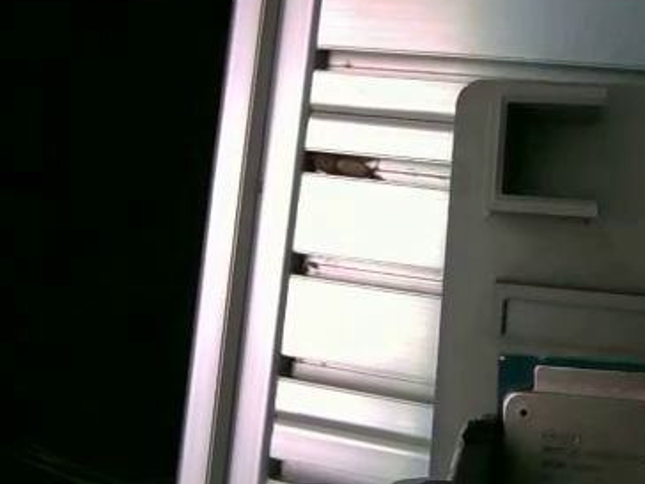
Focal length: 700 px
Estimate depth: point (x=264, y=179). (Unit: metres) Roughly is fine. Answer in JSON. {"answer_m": 0.26}
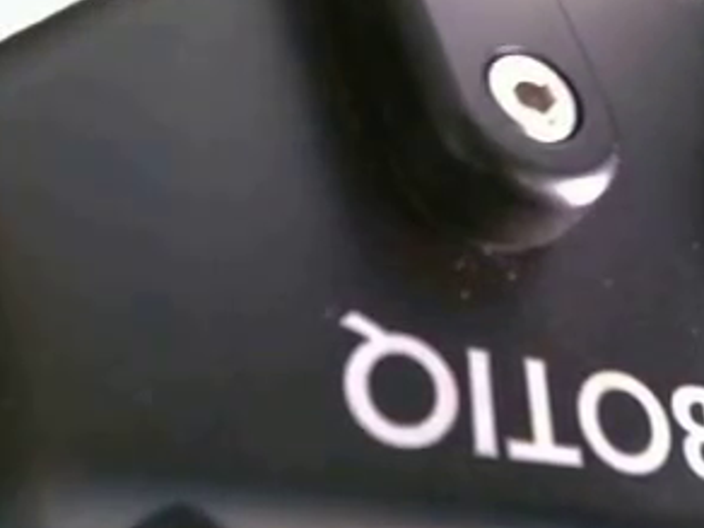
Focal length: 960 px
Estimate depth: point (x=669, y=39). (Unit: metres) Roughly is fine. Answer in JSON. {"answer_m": 0.10}
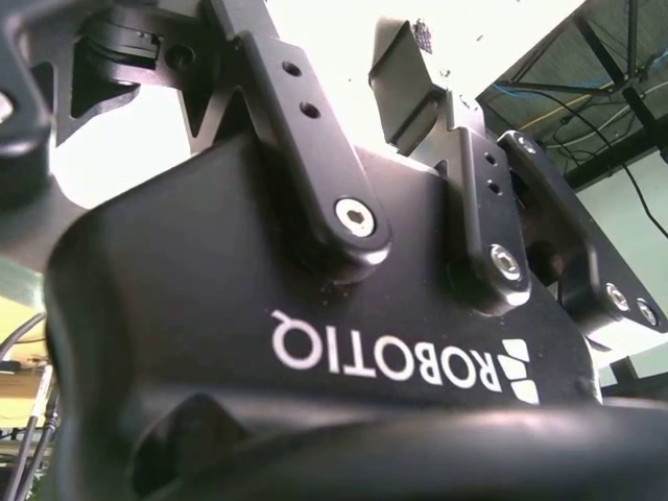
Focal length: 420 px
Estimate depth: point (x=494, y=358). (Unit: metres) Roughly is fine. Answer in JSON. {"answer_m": 0.08}
